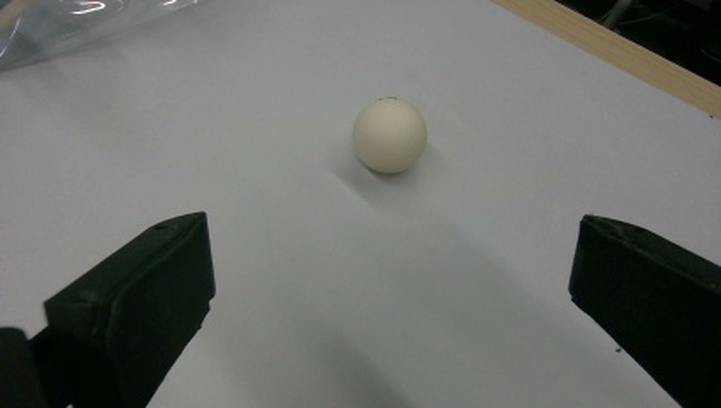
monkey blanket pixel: not visible
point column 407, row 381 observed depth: 15.6 cm
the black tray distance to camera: not in frame
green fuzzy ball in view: no
